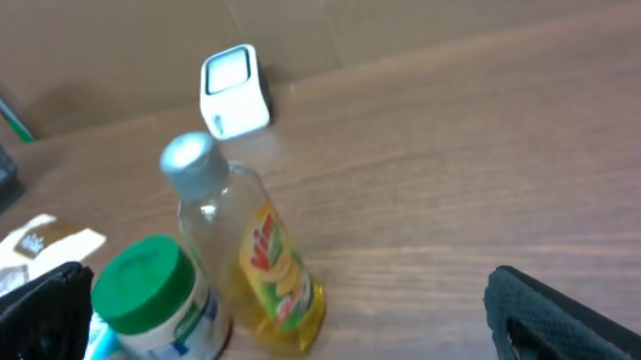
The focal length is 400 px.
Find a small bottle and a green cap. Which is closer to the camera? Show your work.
Small bottle: pixel (246, 252), depth: about 22.1 cm
Green cap: pixel (144, 287), depth: about 25.2 cm
Depths: 22.1 < 25.2
Answer: small bottle
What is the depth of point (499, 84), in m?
0.439
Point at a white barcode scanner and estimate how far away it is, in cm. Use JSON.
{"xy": [235, 106], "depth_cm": 53.6}
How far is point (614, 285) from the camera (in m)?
0.229
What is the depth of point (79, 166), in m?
0.696
